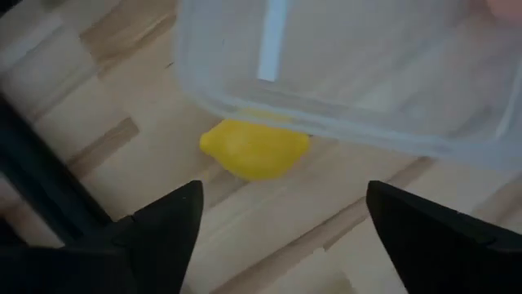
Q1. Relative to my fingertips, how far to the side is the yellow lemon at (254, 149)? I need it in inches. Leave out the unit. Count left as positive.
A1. 0.6

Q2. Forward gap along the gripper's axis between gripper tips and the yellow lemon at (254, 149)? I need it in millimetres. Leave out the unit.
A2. 45

